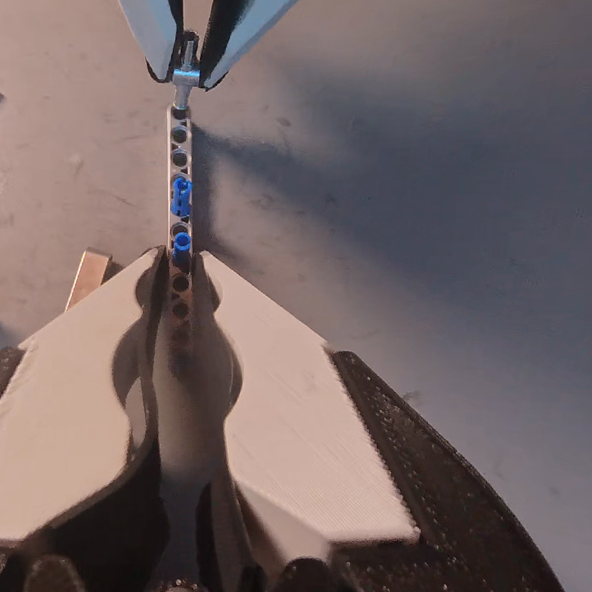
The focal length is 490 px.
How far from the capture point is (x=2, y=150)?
14.1cm

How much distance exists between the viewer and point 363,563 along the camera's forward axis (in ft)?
0.210

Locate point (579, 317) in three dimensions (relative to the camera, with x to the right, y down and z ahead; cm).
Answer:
(8.9, 0.8, 18.8)

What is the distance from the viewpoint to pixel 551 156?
19.9 centimetres

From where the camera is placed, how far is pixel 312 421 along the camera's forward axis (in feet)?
0.273

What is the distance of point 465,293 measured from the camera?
0.584 feet

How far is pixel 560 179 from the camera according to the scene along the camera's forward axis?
0.198m

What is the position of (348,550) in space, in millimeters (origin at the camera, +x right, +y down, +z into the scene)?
(6, 33, 65)

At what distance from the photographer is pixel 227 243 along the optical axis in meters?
0.157

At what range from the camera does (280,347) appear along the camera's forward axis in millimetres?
100

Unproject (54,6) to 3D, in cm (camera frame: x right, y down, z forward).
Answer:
(-8.4, -10.0, 15.5)

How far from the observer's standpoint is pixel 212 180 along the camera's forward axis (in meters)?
0.160
